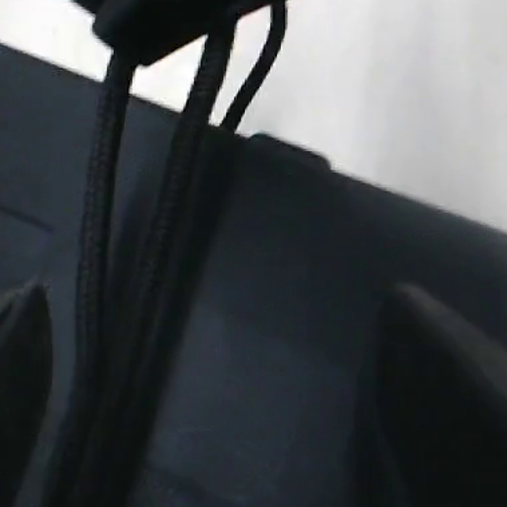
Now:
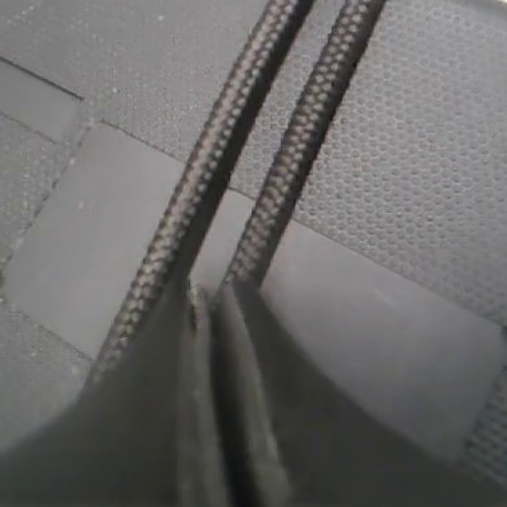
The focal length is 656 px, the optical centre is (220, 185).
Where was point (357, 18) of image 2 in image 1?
[213, 178]
